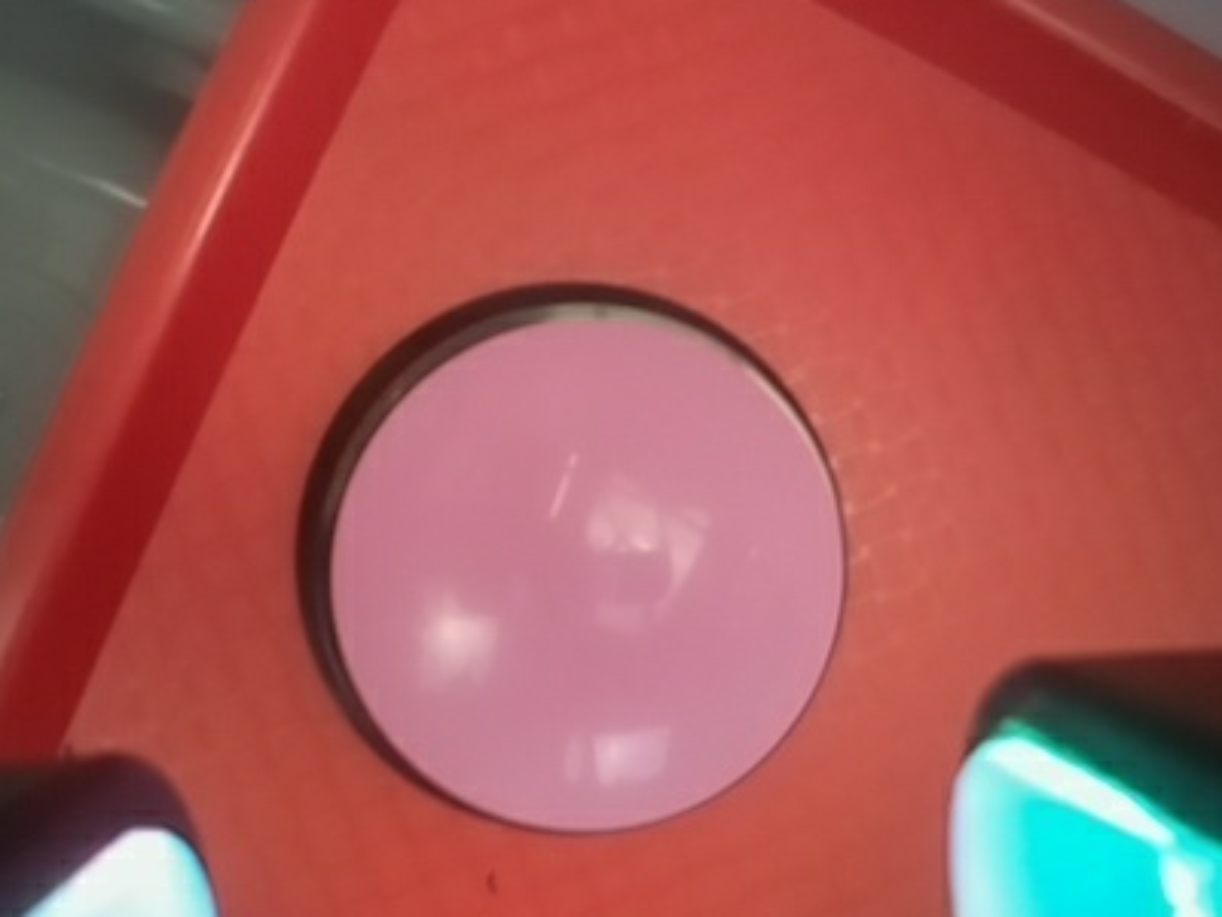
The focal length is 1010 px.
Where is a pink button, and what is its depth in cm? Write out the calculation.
Location: (591, 536)
Opposite edges: (585, 307), (585, 829)
Size in pixels = 829 - 307 = 522 px
True size ≈ 7.1 cm
Depth = focal length · true size / size in pixels = 1010 · 7.1 / 522 = 13.7 cm
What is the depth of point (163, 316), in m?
0.145
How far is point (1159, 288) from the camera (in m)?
0.181
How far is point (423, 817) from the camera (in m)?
0.166
